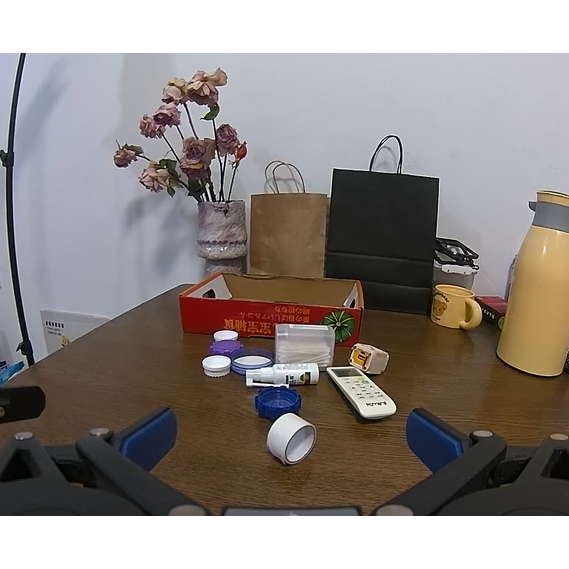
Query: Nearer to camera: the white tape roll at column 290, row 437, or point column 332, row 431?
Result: The white tape roll at column 290, row 437.
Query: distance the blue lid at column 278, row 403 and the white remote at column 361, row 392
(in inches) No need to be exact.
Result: 4 inches.
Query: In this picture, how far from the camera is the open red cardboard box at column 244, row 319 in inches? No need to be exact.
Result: 24 inches.
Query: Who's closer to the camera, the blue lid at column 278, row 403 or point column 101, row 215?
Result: The blue lid at column 278, row 403.
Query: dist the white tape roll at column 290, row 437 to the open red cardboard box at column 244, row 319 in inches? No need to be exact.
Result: 13 inches.
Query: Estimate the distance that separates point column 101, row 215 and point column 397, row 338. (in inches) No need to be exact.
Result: 40 inches.
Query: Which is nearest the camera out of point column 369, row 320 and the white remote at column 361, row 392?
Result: The white remote at column 361, row 392.
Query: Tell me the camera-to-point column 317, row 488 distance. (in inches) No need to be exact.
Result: 11 inches.
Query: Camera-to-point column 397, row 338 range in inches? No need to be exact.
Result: 25 inches.
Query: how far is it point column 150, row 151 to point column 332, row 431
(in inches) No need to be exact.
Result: 39 inches.
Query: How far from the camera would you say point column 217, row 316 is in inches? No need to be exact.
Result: 25 inches.
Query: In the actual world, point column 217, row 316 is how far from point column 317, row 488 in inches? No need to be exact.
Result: 16 inches.
